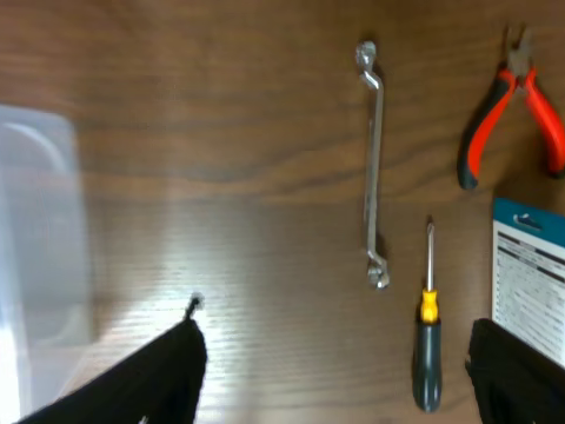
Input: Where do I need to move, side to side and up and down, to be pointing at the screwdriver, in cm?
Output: right 6.9, down 15.4
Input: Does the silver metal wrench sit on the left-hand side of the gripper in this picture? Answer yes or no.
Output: No
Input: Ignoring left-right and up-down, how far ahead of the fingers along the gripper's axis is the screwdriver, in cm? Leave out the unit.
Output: 14.0
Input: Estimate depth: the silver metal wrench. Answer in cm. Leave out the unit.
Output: 28.1
